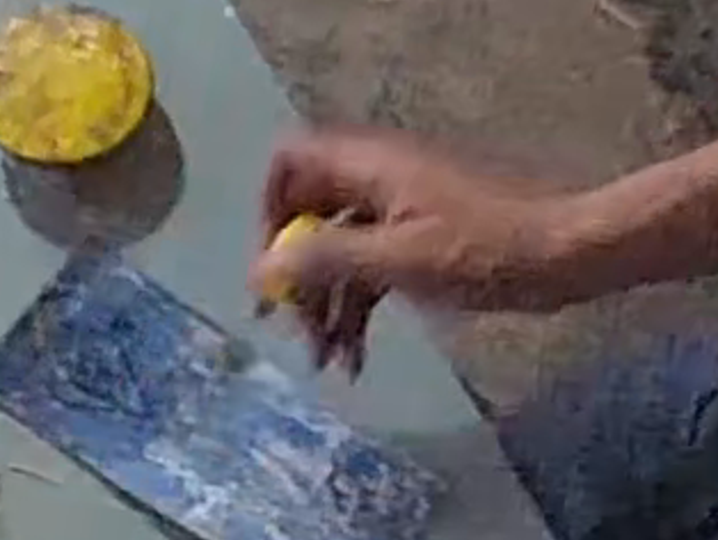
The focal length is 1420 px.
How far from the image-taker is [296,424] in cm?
65.6

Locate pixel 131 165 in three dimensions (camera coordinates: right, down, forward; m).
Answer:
(-0.109, -0.050, 0.682)

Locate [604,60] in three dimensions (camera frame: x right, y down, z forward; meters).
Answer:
(0.299, -0.254, 1.745)

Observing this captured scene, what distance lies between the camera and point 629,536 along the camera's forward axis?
761 millimetres

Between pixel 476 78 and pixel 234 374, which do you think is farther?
pixel 476 78

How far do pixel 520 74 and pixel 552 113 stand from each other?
2.45 inches

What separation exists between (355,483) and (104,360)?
5.14 inches

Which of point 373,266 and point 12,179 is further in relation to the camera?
point 12,179

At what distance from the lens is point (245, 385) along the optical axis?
2.166ft

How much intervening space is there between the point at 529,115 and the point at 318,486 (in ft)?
3.87

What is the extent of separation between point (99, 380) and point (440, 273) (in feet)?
0.61

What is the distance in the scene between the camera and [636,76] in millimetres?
1747

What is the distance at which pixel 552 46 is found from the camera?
5.722ft

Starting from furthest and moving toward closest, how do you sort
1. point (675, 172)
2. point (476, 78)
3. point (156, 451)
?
point (476, 78) > point (156, 451) > point (675, 172)

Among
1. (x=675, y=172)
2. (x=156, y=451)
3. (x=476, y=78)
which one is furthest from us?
(x=476, y=78)

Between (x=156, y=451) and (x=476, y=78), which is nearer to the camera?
(x=156, y=451)

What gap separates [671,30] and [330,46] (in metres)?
0.42

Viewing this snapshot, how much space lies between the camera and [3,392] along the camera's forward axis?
65.0 centimetres

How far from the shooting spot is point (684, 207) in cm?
53.7

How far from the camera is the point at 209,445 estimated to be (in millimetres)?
648

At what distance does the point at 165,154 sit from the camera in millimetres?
686

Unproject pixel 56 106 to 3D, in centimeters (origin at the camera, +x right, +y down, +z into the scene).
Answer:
(-14.3, -7.7, 67.7)

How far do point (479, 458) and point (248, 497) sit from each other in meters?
0.11
